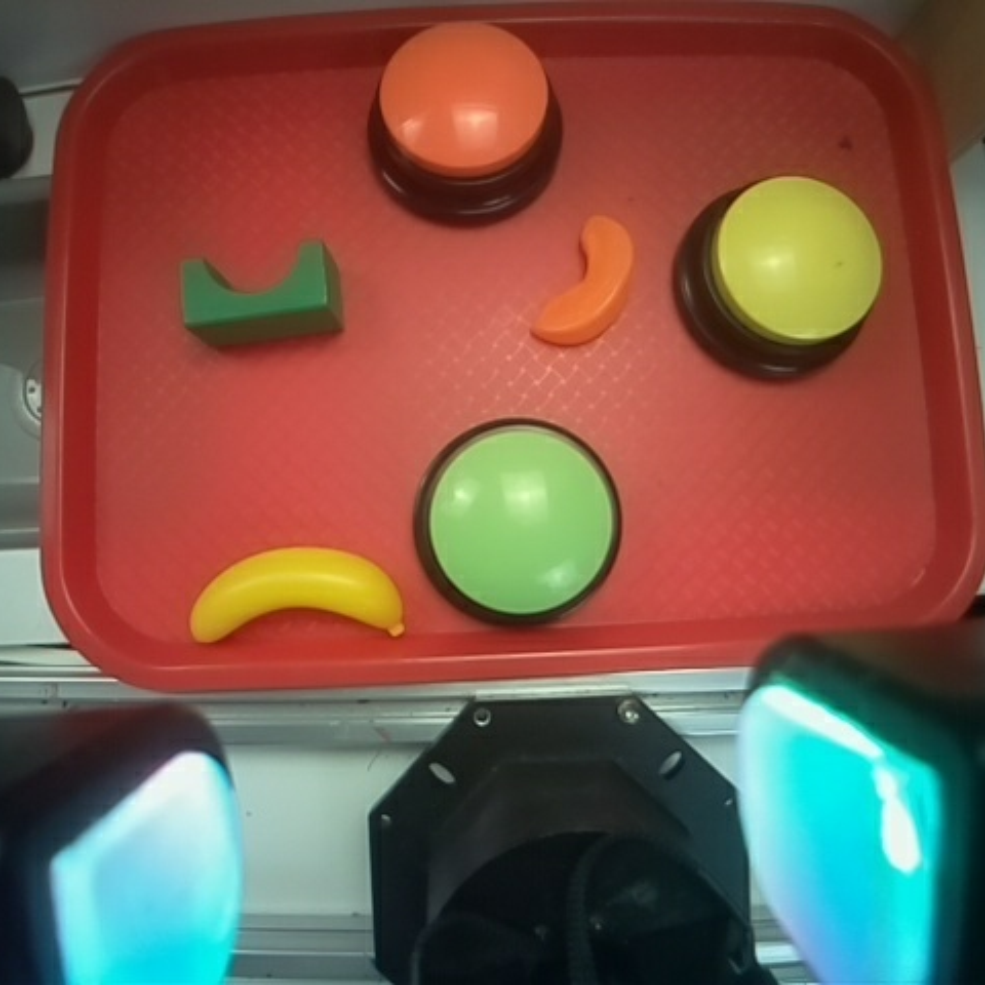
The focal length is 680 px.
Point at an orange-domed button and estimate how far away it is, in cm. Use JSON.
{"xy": [466, 107], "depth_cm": 26.5}
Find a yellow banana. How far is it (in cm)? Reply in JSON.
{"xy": [294, 594], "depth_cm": 26.6}
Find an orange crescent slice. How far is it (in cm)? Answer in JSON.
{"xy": [587, 282], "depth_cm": 28.7}
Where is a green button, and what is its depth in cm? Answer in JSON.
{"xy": [518, 518], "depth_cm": 25.8}
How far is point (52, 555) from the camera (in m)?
0.276
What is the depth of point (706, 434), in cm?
29.2
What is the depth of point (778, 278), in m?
0.265
